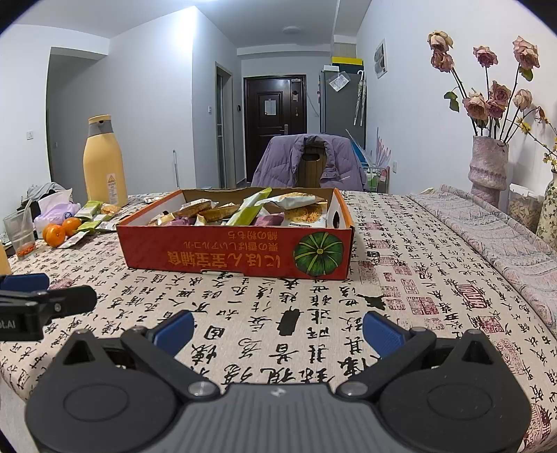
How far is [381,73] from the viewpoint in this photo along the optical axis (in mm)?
1834

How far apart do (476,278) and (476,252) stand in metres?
0.114

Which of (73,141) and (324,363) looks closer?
(324,363)

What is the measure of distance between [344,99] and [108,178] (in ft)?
9.523

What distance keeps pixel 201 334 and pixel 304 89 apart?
16.295 ft

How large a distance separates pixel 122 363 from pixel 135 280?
28.6cm

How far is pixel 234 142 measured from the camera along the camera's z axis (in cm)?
408.3

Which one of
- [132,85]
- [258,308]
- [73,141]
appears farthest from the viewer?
[73,141]

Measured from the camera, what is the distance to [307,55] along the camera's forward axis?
3711 millimetres

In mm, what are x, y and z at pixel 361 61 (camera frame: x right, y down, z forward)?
(1036, -2415, 2506)

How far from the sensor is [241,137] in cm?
449.7

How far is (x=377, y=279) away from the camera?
0.317 m

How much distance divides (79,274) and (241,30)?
4.273 metres

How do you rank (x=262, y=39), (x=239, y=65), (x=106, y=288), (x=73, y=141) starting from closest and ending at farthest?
1. (x=106, y=288)
2. (x=73, y=141)
3. (x=262, y=39)
4. (x=239, y=65)

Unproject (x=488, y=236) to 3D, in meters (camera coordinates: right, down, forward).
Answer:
(0.456, -0.033, 0.428)

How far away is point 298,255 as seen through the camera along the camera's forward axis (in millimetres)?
307

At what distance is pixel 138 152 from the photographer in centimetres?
268.8

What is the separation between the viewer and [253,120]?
4.435m

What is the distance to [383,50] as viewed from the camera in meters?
1.645

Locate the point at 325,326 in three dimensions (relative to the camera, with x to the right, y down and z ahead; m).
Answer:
(0.045, 0.072, 0.242)

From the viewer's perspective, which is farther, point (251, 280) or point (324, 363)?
point (251, 280)

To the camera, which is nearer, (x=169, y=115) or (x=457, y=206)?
(x=457, y=206)

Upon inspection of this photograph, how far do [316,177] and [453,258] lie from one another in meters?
1.036
